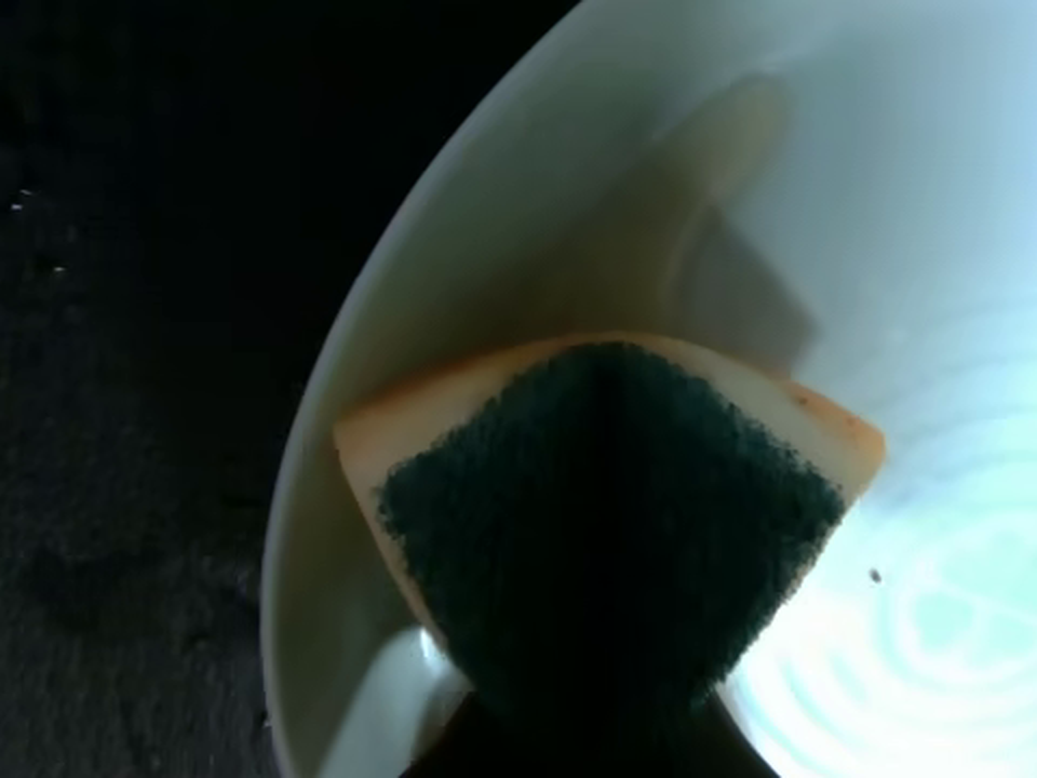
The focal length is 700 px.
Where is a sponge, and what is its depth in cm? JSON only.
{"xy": [610, 483], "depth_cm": 7.3}
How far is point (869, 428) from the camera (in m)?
0.089
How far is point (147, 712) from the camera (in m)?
0.101
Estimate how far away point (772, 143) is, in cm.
8.1
